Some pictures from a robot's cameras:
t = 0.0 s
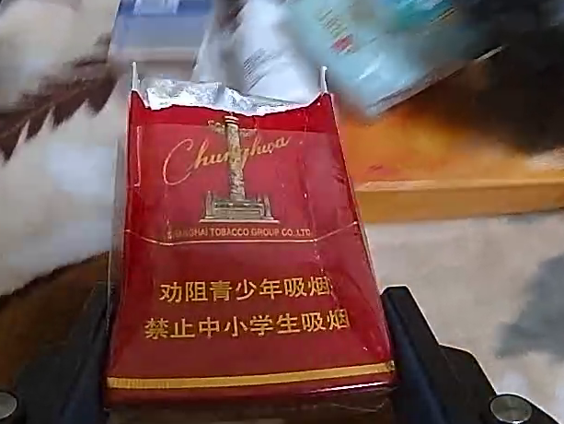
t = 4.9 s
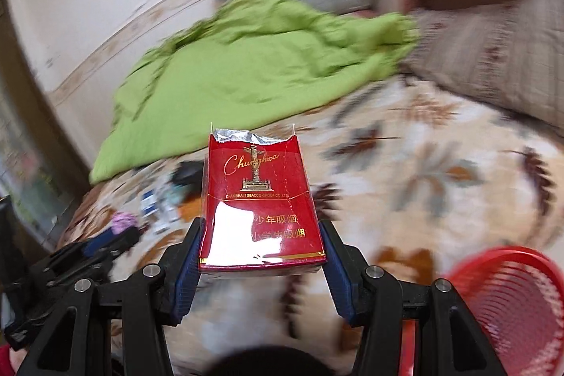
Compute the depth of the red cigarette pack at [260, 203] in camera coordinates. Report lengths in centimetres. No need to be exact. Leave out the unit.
12
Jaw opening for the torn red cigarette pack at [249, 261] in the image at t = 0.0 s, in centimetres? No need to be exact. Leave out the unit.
5
